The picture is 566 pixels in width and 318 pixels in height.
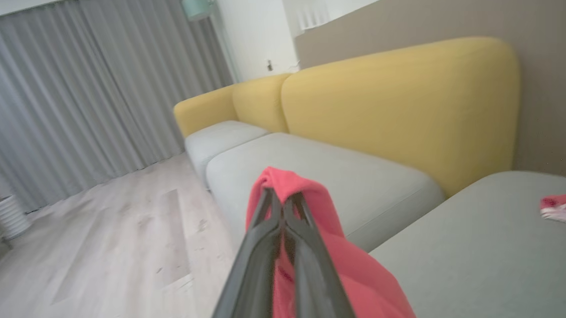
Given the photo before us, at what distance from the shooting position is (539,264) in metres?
0.35

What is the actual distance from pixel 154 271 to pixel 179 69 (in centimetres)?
283.1

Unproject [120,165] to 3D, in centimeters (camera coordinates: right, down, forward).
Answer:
(-214.9, 9.2, 316.9)

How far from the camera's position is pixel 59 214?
2432 millimetres

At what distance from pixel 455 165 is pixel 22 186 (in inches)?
163.94

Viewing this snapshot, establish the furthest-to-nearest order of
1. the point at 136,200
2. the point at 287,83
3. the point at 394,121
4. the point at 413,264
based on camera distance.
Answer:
the point at 136,200, the point at 287,83, the point at 394,121, the point at 413,264

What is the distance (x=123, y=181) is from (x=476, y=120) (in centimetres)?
332.7

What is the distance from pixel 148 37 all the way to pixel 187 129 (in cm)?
142.0

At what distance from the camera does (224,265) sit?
3.583 feet

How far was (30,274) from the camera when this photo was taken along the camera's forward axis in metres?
1.47

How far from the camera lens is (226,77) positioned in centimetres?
356.5

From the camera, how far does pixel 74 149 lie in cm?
291.2

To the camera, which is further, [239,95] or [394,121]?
[239,95]

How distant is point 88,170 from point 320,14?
3.25 meters

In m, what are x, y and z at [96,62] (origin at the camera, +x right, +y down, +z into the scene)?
(-2.216, -1.148, 2.840)

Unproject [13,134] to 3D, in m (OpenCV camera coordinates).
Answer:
(-3.068, -0.290, 2.597)

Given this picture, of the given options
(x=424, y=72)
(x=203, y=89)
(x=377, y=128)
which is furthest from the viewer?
(x=203, y=89)

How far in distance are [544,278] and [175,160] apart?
3276mm

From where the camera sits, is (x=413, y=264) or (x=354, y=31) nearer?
(x=413, y=264)

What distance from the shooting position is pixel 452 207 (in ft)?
1.79

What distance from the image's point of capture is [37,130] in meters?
2.70

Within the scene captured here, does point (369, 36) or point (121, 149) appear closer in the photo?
point (369, 36)

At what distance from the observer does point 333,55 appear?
1.49 meters
